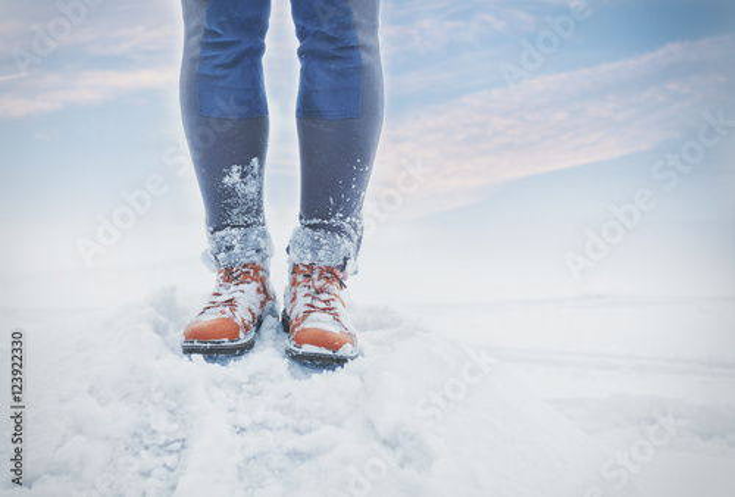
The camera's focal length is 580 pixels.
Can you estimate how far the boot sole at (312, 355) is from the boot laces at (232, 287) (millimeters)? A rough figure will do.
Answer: 251 millimeters
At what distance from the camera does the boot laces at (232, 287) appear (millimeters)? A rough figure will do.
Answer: 1181 millimeters
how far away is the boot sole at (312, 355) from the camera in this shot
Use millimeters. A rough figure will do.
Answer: 1041 millimeters
